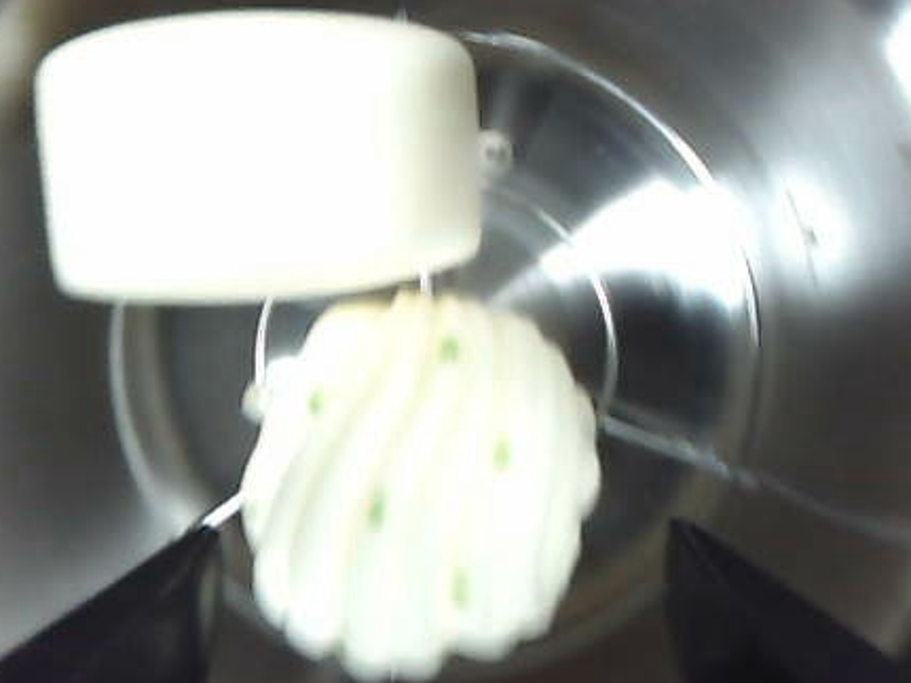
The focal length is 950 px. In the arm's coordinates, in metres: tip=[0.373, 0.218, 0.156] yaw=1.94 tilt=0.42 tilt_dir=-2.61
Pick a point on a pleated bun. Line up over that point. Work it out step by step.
Pleated bun: at (421, 483)
Going straight down, the gripper lands at: (451, 549)
Offset right in the image ~ -0.004 m
Offset up in the image ~ 0.009 m
Image right, in the arm's axes = (cos(yaw), sin(yaw)) = (cos(1.94), sin(1.94)) = (-0.361, 0.933)
Image up, in the arm's axes = (-sin(yaw), cos(yaw)) = (-0.933, -0.361)
Move = offset right * image right + offset up * image up = -0.004 * (-0.361, 0.933) + 0.009 * (-0.933, -0.361) = (-0.007, -0.007) m
Goal = tip + move = (0.373, 0.218) + (-0.007, -0.007) = (0.366, 0.211) m
Length of the move = sqrt((-0.007)**2 + (-0.007)**2) = 0.010 m
Lined up already (within 0.02 m)? 0.010 < 0.02, so yes
